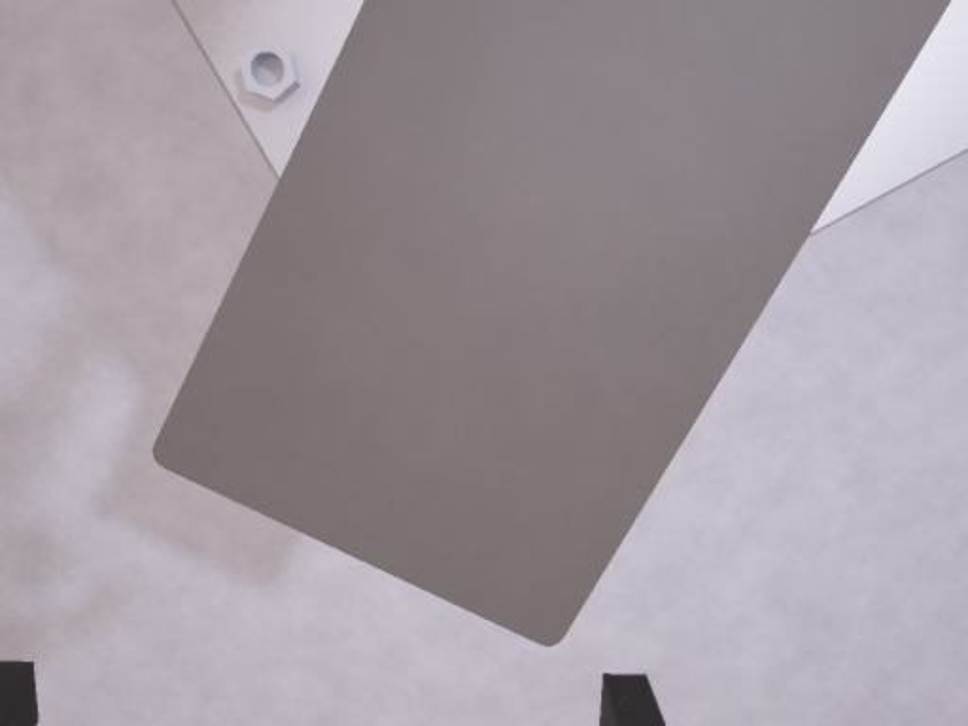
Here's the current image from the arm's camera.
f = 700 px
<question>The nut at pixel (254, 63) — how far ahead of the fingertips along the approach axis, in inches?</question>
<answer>8 in more.</answer>
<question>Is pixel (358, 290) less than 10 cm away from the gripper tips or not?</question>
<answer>no</answer>
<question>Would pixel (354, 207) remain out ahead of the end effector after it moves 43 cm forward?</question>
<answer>no</answer>
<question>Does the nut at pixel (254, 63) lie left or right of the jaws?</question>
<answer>Left!</answer>
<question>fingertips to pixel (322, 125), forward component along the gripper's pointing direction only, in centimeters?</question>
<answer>I'd say 20 cm.</answer>
